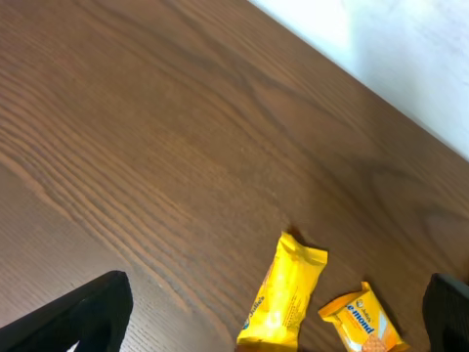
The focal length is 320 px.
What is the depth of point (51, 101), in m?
0.362
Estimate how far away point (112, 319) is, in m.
0.086
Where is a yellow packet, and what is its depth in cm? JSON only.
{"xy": [269, 332], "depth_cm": 30.9}
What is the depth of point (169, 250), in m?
0.339
